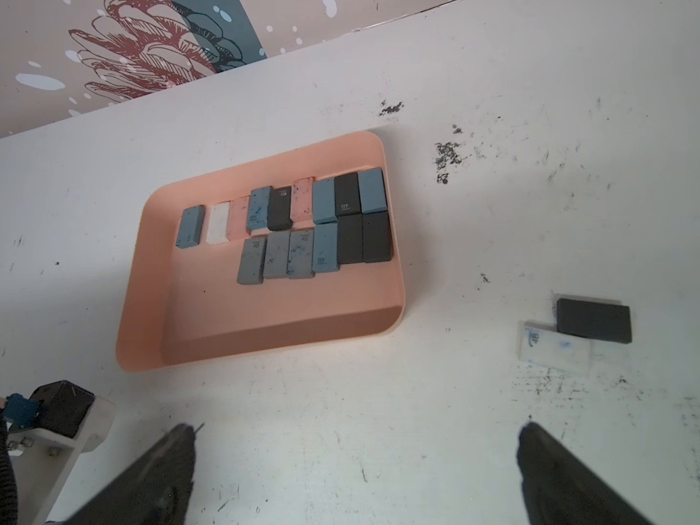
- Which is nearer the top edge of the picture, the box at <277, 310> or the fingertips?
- The box at <277, 310> is nearer the top of the picture than the fingertips.
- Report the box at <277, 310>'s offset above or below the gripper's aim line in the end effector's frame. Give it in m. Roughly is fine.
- The gripper should go 0.10 m down.
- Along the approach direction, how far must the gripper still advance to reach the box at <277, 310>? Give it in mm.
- 198 mm forward.
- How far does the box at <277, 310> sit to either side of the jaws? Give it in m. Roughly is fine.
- My estimate is 0.08 m to the left.
